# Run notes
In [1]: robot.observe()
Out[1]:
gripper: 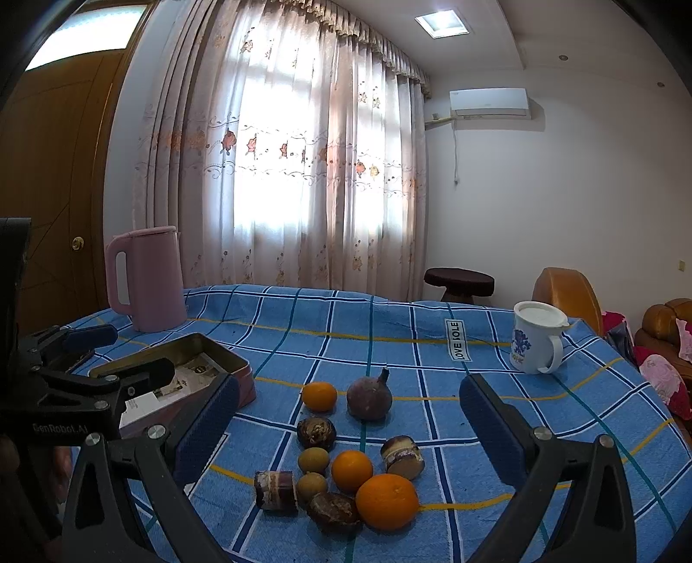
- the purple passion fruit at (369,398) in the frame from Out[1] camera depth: 26.1 cm.
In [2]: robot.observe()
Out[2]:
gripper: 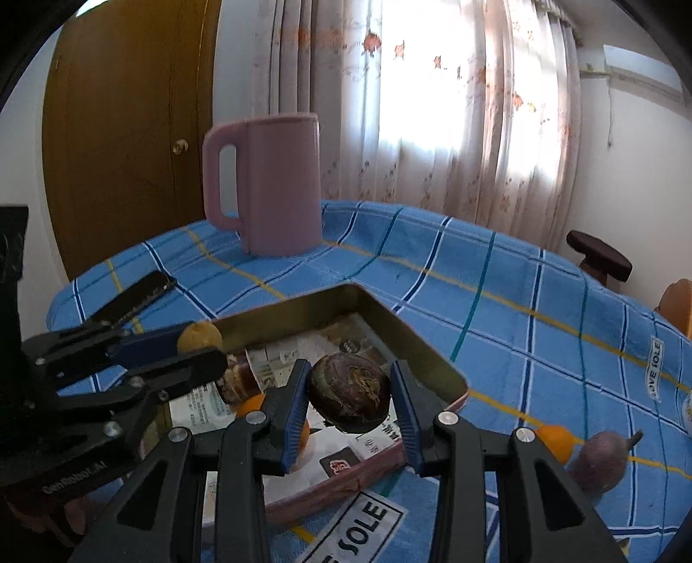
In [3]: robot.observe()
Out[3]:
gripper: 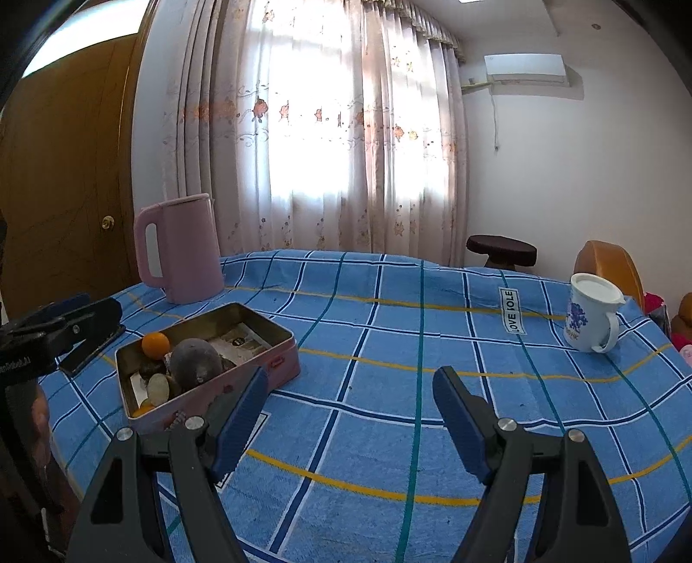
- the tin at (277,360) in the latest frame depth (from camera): 26.1 cm.
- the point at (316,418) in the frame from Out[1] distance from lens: 24.5 cm.
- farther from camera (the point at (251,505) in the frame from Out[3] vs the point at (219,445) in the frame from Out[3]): The point at (251,505) in the frame from Out[3].
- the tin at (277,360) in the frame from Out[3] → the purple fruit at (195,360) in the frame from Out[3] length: 8.8 cm.
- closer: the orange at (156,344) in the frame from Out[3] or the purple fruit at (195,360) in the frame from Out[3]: The purple fruit.
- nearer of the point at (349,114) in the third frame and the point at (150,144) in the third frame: The point at (150,144) in the third frame.
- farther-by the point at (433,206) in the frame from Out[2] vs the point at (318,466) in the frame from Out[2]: 105.7 cm.
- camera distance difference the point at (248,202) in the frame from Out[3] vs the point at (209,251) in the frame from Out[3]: 59.3 cm.
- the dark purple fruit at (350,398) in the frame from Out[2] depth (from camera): 9.9 cm.
